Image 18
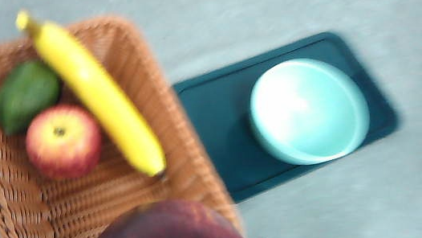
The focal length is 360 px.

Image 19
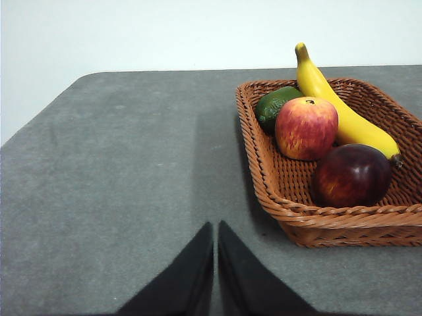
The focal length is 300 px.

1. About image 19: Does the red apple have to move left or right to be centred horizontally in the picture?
Left
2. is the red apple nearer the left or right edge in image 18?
Left
